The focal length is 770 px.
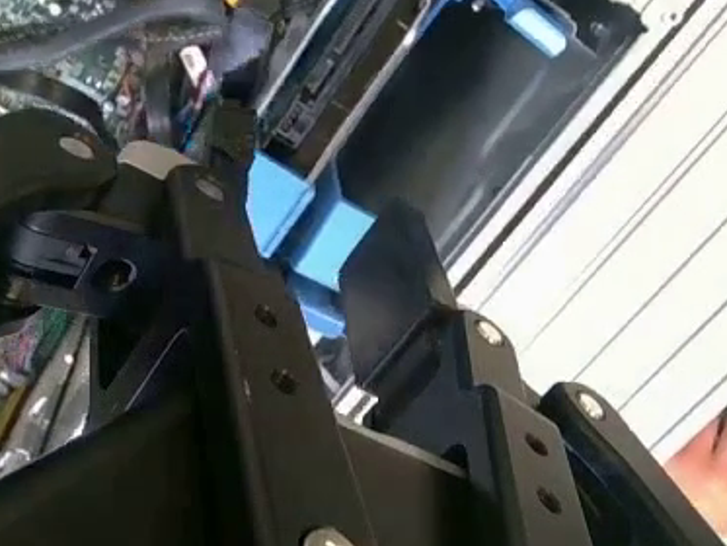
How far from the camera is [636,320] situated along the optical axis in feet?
1.49

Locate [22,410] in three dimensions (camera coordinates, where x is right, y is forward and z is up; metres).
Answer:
(-0.168, 0.368, -0.068)

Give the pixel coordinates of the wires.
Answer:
(217, 80)

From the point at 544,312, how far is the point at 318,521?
38.9 cm

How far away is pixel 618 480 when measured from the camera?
0.11 m

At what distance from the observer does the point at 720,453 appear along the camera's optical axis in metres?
0.66

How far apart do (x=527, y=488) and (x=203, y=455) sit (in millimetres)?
36

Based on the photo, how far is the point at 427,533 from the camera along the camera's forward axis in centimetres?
8.5

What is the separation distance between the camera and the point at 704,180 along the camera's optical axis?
0.42m

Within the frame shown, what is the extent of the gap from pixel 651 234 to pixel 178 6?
0.34m

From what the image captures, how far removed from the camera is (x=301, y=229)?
0.23 meters

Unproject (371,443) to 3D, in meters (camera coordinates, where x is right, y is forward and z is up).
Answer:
(0.001, 0.092, -0.020)

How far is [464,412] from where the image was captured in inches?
4.13

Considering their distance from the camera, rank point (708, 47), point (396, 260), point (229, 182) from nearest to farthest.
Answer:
point (229, 182) → point (396, 260) → point (708, 47)

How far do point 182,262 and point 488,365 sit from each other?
0.156 feet

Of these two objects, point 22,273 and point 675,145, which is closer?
point 22,273

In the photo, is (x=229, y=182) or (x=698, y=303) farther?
(x=698, y=303)

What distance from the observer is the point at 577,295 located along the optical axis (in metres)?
0.44
